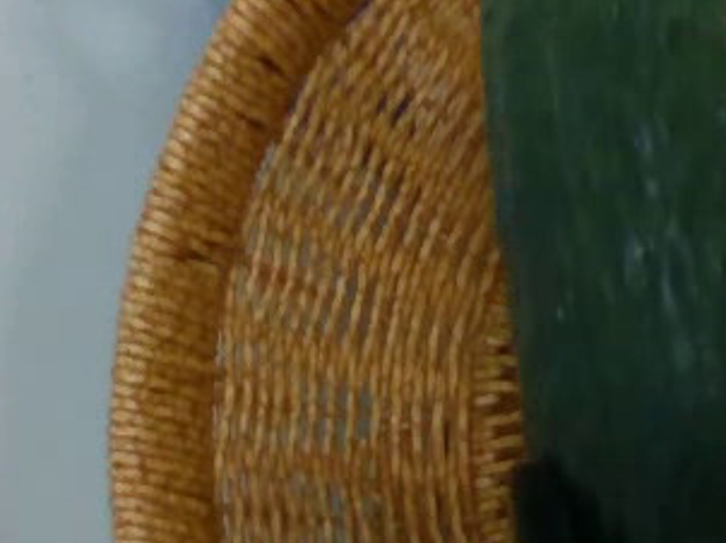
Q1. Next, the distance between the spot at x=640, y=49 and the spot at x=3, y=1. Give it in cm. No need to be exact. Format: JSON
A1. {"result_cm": 25}

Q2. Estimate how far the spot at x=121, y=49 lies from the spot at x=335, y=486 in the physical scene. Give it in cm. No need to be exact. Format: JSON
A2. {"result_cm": 14}

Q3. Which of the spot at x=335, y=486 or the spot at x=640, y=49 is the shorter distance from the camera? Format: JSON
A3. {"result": "spot at x=640, y=49"}

